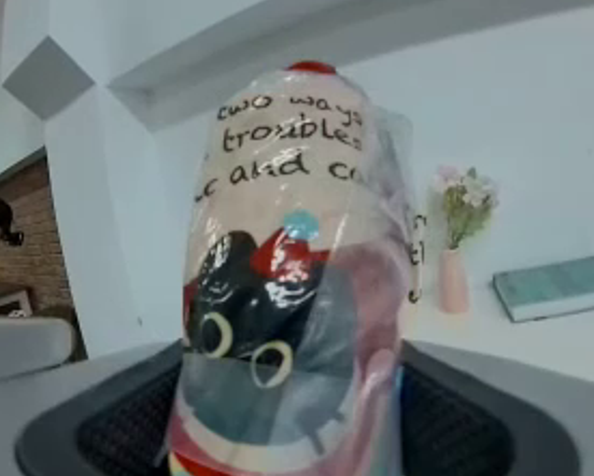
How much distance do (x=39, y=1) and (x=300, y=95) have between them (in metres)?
1.166

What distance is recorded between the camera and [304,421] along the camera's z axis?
0.262ft

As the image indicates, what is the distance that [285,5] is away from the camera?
0.615 metres

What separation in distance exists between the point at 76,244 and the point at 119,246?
0.266 m

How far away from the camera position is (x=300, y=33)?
712 mm

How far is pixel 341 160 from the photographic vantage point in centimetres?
9.5

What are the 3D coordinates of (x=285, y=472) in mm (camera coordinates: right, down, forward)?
(-3, 61, 76)

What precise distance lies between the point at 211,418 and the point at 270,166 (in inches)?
2.85

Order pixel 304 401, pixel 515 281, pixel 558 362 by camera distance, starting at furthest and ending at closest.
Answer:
1. pixel 515 281
2. pixel 558 362
3. pixel 304 401

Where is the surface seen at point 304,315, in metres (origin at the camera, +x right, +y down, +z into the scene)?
(0.002, 0.020, 0.086)

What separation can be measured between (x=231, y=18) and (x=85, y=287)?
3.240 ft

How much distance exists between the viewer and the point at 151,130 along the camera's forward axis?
3.218 feet

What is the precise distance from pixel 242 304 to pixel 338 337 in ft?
0.089

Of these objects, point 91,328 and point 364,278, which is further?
point 91,328

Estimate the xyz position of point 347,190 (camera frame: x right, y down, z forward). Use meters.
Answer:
(0.015, -0.014, 0.095)

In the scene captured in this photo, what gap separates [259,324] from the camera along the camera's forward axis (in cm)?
8.5

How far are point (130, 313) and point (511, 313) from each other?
96.7 centimetres

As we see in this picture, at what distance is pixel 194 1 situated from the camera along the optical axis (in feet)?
2.099

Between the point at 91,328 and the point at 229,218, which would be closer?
the point at 229,218

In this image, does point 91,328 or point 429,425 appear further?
point 91,328

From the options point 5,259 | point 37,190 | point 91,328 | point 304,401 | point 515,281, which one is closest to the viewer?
point 304,401

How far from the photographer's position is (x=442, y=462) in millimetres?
77

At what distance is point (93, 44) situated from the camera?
2.556 ft
